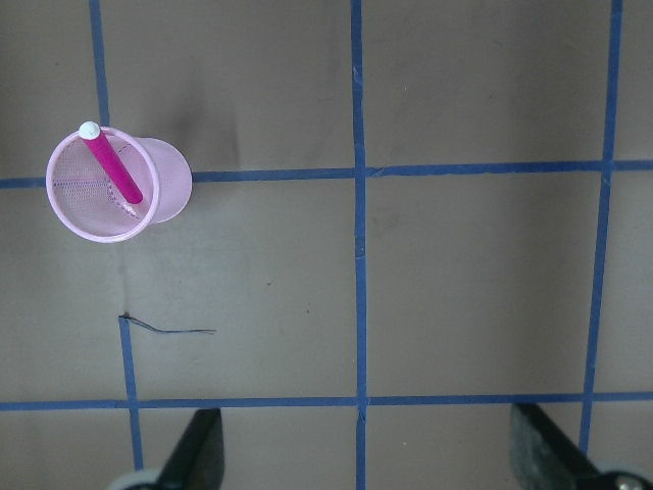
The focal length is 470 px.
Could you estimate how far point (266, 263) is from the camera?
1.565 ft

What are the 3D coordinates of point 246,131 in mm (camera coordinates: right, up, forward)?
(-78, 110, 453)

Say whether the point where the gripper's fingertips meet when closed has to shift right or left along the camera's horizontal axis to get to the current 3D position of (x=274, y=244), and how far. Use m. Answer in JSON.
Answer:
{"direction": "left", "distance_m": 0.065}

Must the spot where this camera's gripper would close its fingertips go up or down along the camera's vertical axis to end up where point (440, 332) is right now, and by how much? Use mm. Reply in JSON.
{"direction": "down", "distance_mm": 29}

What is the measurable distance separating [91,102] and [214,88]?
124mm

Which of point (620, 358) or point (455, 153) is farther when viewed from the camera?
point (620, 358)

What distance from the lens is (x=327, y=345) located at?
49.0 cm

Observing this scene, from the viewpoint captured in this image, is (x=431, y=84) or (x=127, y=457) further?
(x=127, y=457)

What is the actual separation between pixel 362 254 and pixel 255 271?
10.9 centimetres

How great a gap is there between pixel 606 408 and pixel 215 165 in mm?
470

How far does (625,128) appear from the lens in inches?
17.26

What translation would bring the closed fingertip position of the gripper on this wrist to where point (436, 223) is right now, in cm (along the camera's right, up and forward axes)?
(9.3, 8.1, 30.1)

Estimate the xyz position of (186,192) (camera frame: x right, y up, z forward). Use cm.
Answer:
(-13.3, 5.1, 44.7)

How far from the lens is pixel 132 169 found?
18.23 inches

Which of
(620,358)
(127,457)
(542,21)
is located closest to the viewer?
(542,21)

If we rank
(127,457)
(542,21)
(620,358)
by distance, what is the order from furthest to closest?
(127,457) → (620,358) → (542,21)

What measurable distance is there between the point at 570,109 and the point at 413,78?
0.487 feet

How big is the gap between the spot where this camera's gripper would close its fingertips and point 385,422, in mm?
370

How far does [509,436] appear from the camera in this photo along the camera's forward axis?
1.638 ft

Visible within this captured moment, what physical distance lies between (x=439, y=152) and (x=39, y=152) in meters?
0.394

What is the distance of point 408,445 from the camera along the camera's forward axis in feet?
1.667

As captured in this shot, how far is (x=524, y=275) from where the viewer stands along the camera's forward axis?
1.534 feet

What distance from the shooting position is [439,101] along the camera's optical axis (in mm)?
441

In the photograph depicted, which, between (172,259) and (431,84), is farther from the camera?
(172,259)

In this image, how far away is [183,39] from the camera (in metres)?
0.440

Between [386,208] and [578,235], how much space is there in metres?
0.188

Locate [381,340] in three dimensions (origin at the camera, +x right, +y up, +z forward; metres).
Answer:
(0.055, -0.096, 0.486)
